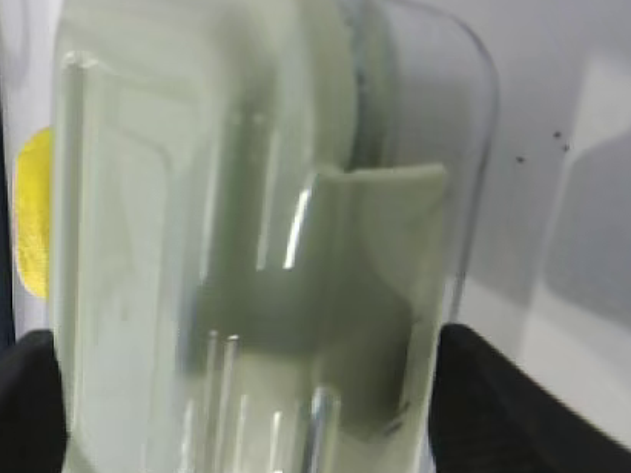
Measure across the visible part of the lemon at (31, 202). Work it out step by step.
Real span ≈ 5.6 cm
Edges: (30, 292), (33, 134)
Span in pixels = √((33 − 30)² + (292 − 134)²) = 158 px
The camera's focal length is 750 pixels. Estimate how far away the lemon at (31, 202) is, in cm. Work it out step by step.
Depth = focal length × real span / span in pixels = 750 × 5.6 / 158 = 26.6 cm
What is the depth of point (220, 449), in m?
0.107
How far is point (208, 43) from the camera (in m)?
0.093
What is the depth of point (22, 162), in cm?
25.3
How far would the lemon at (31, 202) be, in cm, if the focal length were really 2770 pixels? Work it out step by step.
Depth = focal length × real span / span in pixels = 2770 × 5.6 / 158 = 98.2 cm
